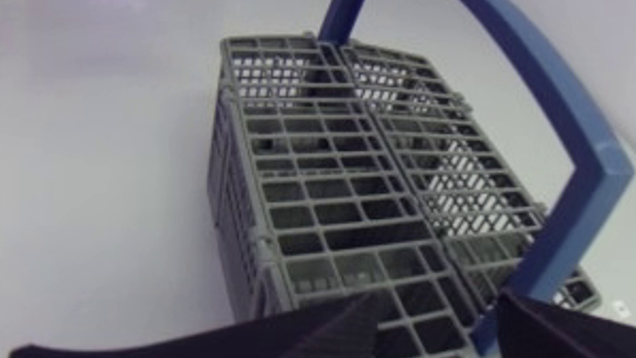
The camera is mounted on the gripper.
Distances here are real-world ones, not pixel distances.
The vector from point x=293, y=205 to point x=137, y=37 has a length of 15.1 inches.
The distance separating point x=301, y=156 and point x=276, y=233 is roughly 1.9 inches.
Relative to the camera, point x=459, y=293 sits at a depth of 7.2 inches.
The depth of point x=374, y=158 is 9.2 inches.
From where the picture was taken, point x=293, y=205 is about 7.9 inches away.
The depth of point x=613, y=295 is 14.5 inches.
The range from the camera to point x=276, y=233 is 7.4 inches.
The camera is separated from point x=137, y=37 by 19.4 inches.
